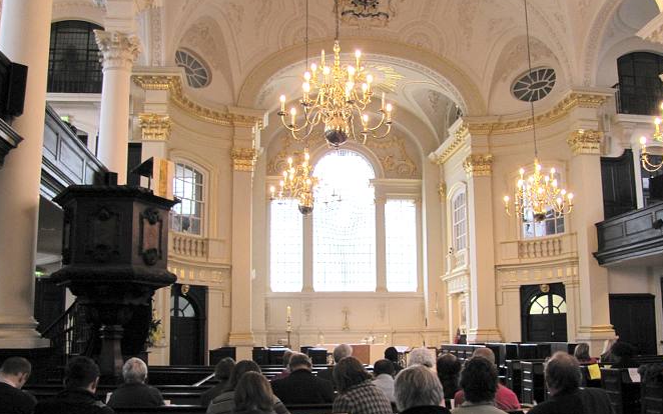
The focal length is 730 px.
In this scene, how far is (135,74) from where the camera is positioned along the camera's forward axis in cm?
1709

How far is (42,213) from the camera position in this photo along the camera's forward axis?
11513 mm

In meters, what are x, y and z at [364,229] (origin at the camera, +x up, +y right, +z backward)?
(-0.81, 1.18, -26.26)

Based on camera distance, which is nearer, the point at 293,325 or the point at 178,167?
the point at 178,167

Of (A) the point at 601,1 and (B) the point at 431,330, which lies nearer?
(A) the point at 601,1

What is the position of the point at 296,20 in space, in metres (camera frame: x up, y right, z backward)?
(5.24, -0.97, -20.46)

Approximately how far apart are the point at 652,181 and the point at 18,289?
15.3 meters

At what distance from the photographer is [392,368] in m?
7.00

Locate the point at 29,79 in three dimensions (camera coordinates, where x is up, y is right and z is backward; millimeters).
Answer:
(1191, -2813, -6897)

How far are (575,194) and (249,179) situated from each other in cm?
879

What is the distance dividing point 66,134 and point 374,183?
16809 mm

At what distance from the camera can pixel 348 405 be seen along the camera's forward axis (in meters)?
4.95

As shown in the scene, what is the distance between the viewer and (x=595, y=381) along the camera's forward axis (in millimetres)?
11261

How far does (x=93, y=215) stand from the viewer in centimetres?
702

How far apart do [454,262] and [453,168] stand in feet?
10.3

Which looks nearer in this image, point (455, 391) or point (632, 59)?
point (455, 391)

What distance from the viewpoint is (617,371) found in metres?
10.5

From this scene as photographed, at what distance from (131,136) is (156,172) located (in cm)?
944

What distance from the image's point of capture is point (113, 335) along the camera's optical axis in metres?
7.05

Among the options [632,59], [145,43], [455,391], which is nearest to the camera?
[455,391]

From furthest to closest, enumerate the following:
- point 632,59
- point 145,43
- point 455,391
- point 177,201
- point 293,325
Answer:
point 293,325
point 632,59
point 145,43
point 177,201
point 455,391

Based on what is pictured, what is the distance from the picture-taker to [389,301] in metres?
25.5

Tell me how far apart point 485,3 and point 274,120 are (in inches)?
347
